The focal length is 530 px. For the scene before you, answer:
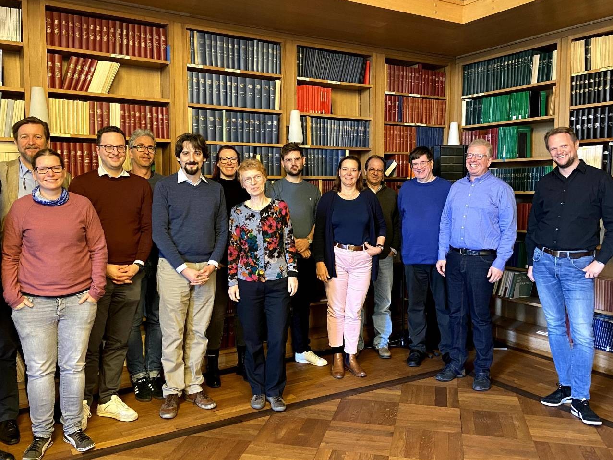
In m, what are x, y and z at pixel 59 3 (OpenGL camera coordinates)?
(-1.63, 1.49, -3.47)

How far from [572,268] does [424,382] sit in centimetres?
121

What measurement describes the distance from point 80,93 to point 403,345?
310 cm

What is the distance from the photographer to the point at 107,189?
2.89 meters

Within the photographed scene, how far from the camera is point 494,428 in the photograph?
291 centimetres

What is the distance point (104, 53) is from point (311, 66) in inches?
66.3

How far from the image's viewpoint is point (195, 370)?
3187 mm

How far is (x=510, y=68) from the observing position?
15.2 ft

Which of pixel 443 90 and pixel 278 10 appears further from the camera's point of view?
pixel 443 90

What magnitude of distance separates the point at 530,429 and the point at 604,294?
154 centimetres

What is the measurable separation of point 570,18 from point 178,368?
146 inches

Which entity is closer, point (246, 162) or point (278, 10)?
point (246, 162)

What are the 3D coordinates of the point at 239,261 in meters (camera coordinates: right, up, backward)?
(-0.38, -0.18, -3.03)

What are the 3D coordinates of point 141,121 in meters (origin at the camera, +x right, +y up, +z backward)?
(-1.20, 0.79, -3.85)

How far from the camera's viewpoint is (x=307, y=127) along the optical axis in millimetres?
4515

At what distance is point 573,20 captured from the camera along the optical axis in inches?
157

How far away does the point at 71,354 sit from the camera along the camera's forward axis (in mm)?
2617

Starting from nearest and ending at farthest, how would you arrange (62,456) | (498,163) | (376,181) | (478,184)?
(62,456) < (478,184) < (376,181) < (498,163)

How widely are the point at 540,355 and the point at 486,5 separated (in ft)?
8.85

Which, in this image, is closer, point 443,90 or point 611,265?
point 611,265

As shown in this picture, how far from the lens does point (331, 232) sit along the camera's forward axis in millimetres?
3570

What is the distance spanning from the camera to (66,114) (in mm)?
3591

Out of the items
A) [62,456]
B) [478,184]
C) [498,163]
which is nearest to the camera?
[62,456]
